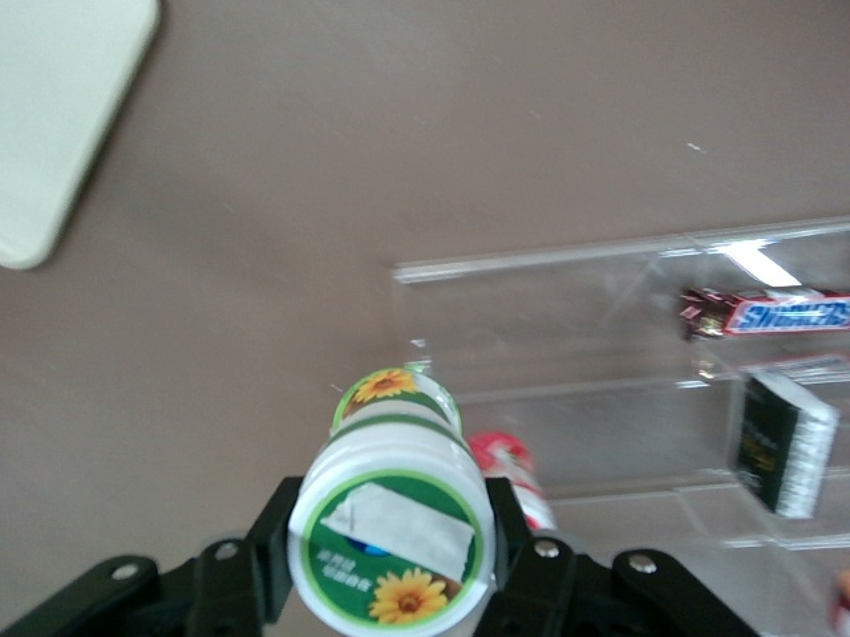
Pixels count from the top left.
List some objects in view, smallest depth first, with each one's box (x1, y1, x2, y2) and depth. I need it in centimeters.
1. chocolate bar: [680, 288, 850, 338], 37.7 cm
2. white plastic tray: [0, 0, 159, 269], 38.4 cm
3. clear plastic organizer: [394, 218, 850, 636], 44.7 cm

